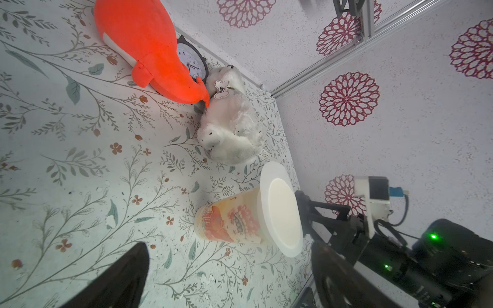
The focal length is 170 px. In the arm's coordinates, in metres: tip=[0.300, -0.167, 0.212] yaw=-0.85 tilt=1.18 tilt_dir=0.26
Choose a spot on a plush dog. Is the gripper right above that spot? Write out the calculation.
Plush dog: at (231, 128)
Going straight down, the gripper lands at: (115, 253)
Gap right in the picture ≈ 0.109 m
Gap up in the picture ≈ 0.193 m
Picture right, in the arm's axes = (cos(yaw), sin(yaw)) = (cos(-0.85), sin(-0.85)) = (0.660, -0.751)
Picture up, in the arm's axes = (-sin(yaw), cos(yaw)) = (0.751, 0.660)
Move = gap right · picture right + gap up · picture up = 0.109 · (0.660, -0.751) + 0.193 · (0.751, 0.660) = (0.217, 0.046) m
Goal = tip + move = (0.300, -0.167) + (0.217, 0.046) = (0.517, -0.121) m
Length of the move = √(0.217² + 0.046²) = 0.222 m
Lined up (within 0.02 m)? 0.222 ≥ 0.02, so no
